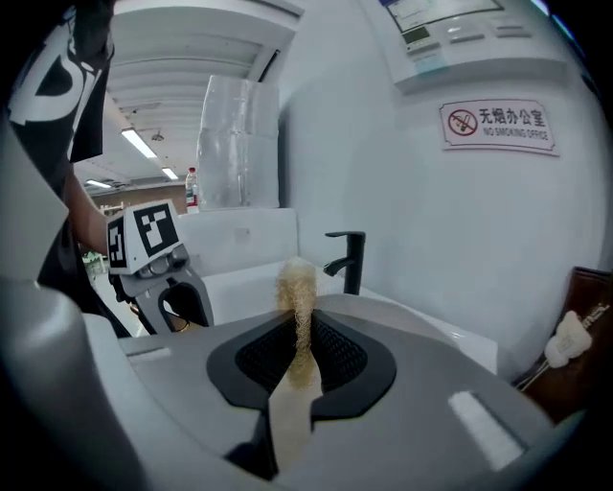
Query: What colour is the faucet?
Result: Black
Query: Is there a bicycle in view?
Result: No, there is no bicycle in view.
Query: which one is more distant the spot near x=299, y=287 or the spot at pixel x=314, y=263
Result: When the spot near x=299, y=287 and the spot at pixel x=314, y=263 are compared by camera distance, the farther is the spot at pixel x=314, y=263.
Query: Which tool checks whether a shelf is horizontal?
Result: A spirit level
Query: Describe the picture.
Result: A wide-angle view past a grey and black gripper shows a tan, fuzzy item at its tip, with a faucet, a white wall with a sign, and a person holding another gripper device.
